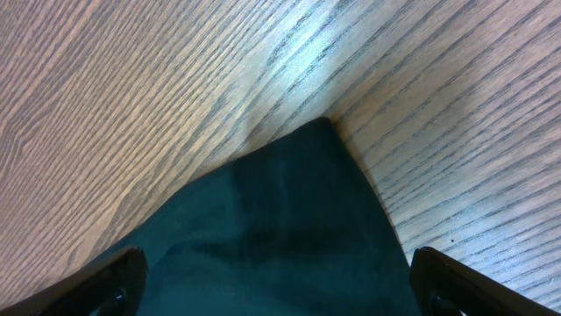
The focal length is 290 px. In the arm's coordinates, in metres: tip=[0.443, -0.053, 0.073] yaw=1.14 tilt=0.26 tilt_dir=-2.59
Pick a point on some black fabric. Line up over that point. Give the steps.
Black fabric: at (267, 241)
Going straight down, the gripper lands at: (305, 181)
Gap right in the image: about -0.023 m
Gap up in the image: about -0.044 m
Image right, in the arm's axes = (cos(yaw), sin(yaw)) = (cos(1.14), sin(1.14)) = (0.418, 0.909)
Image up, in the arm's axes = (-sin(yaw), cos(yaw)) = (-0.909, 0.418)
Move = gap right * image right + gap up * image up = -0.023 * (0.418, 0.909) + (-0.044) * (-0.909, 0.418) = (0.030, -0.039) m
Goal = tip + move = (0.443, -0.053) + (0.030, -0.039) = (0.473, -0.092) m
Length of the move = sqrt(0.030^2 + (-0.039)^2) = 0.049 m
Lined up already (within 0.02 m)? 0.049 >= 0.02, so no
